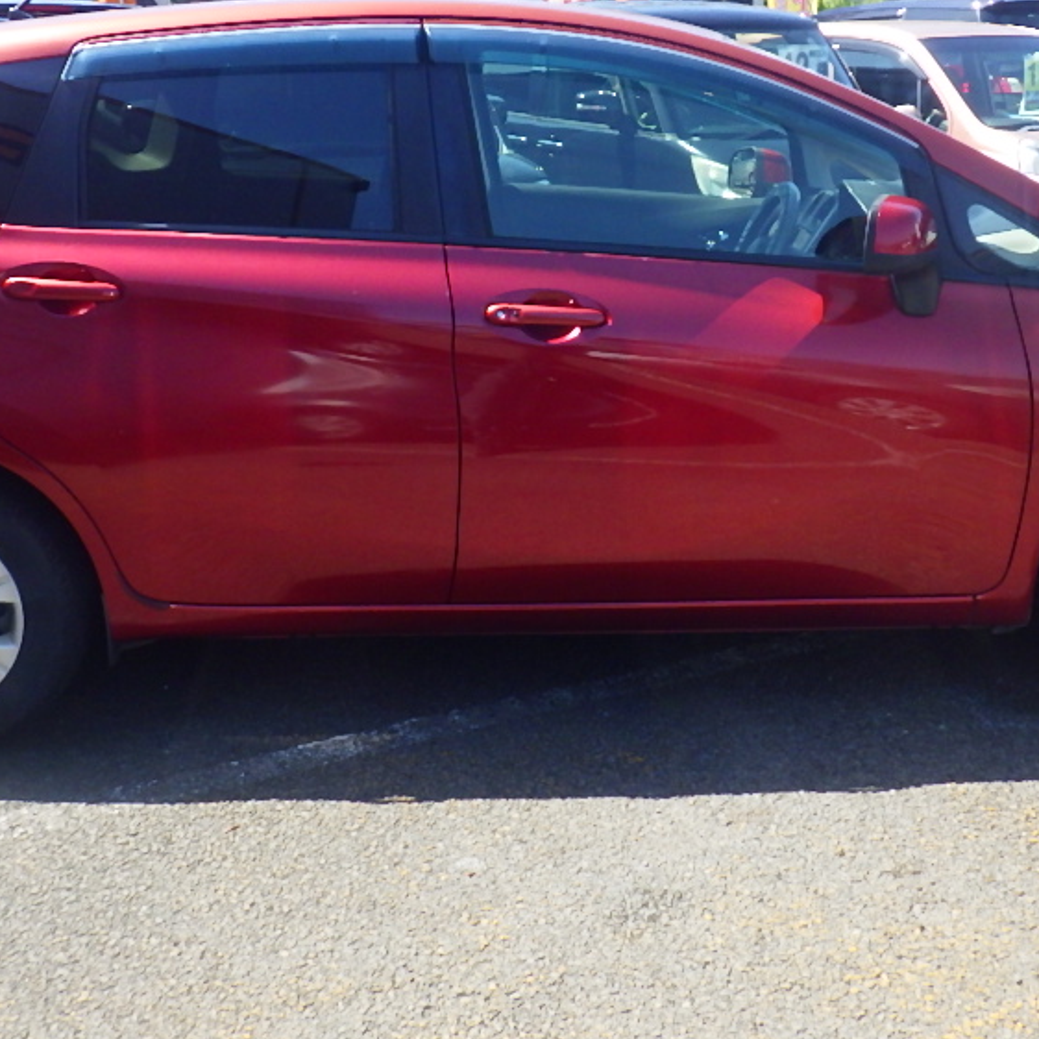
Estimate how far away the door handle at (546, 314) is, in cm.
294.4
